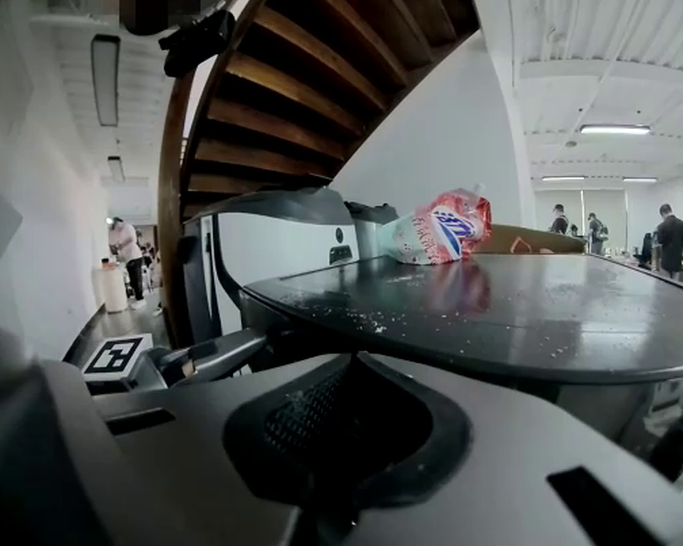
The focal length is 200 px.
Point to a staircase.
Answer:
(311, 50)

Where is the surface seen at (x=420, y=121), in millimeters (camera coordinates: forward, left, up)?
(1288, -623, 1199)

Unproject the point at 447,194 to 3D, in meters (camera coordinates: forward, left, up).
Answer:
(0.401, -0.239, 0.173)

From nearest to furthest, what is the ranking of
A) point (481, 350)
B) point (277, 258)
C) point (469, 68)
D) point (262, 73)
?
1. point (481, 350)
2. point (277, 258)
3. point (262, 73)
4. point (469, 68)

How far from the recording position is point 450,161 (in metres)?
1.272

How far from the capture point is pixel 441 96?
44.62 inches

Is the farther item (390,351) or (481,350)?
(390,351)

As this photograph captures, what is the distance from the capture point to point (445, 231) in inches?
15.45

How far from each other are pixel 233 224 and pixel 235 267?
0.126 meters

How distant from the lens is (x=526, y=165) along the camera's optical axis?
52.39 inches

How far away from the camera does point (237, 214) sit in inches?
21.28

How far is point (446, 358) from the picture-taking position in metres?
0.113

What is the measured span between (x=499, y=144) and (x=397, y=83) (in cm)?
92.3

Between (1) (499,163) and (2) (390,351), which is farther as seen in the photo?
(1) (499,163)

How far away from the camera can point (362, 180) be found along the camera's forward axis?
1.742 metres

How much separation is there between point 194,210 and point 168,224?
12.57 inches

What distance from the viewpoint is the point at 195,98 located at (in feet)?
3.308

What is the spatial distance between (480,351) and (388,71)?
1.791 m
